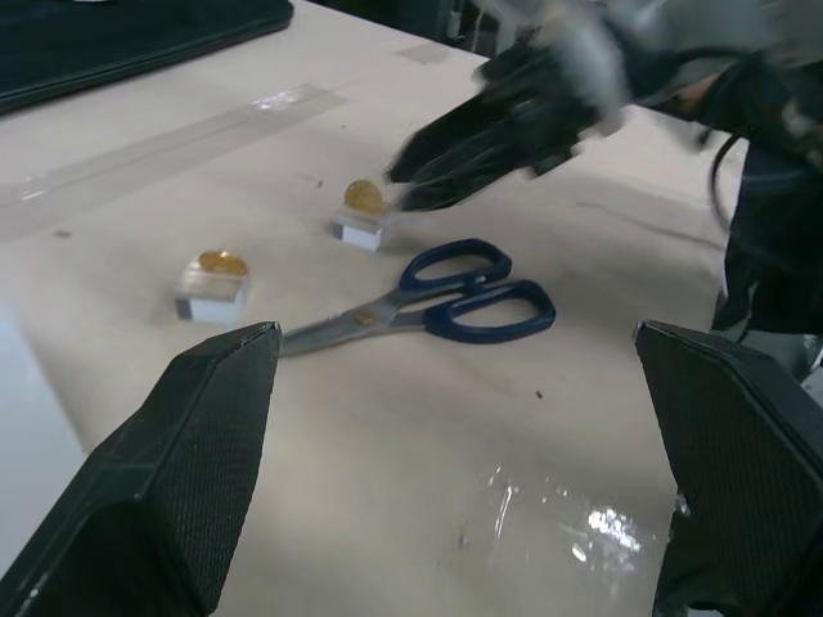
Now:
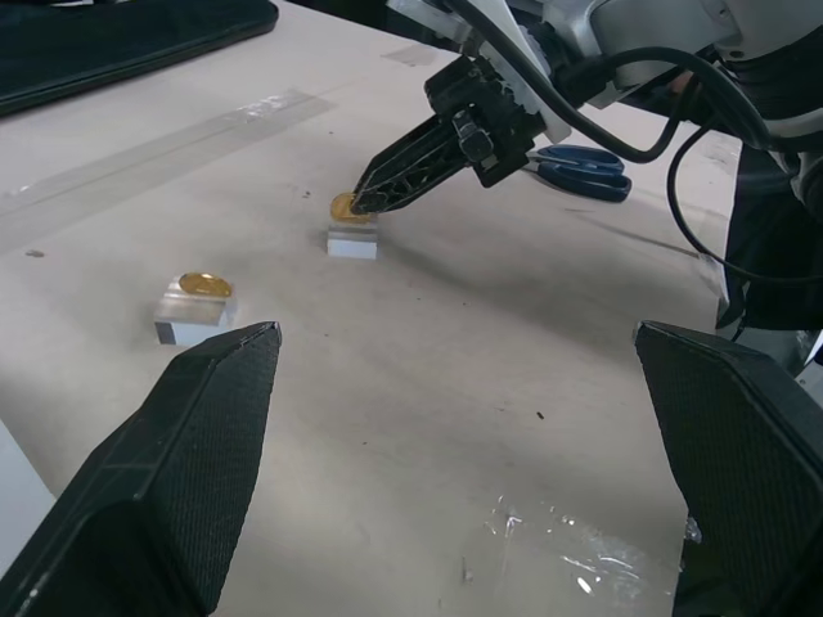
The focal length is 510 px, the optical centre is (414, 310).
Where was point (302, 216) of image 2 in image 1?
[315, 205]
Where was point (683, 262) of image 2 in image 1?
[686, 251]
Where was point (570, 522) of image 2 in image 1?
[564, 493]
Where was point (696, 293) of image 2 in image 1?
[696, 284]
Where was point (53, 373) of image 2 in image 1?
[80, 343]
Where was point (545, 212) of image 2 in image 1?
[551, 206]
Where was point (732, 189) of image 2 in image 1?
[736, 189]
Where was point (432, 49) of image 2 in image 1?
[445, 48]
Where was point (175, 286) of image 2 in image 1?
[194, 264]
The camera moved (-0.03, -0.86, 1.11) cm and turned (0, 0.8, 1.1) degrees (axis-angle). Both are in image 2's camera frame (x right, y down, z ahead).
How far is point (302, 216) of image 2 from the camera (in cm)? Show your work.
Same point in image 1: (315, 205)
Lens distortion: small
Corrected for the turn = (315, 205) rotated by (0, -0.8, -1.1) degrees = (306, 207)
Parallax in y = 207 - 216 = -9 px, too small to triangulate
Depth ≈ 31.7 cm
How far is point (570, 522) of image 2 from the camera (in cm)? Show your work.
Same point in image 1: (564, 493)
Lens distortion: small
Corrected for the turn = (564, 493) rotated by (0, -0.8, -1.1) degrees = (560, 489)
Parallax in y = 489 - 522 = -33 px
Pixels from centre = 489 - 310 = 179 px
Depth = (focal length · move down - pixels from centre · move ahead) / parallax = (510 · (-0.86) - 179 · 1.11) / (-33) = (-438.6 - 198.69) / (-33) = -637.29 / (-33) = 19.3 cm
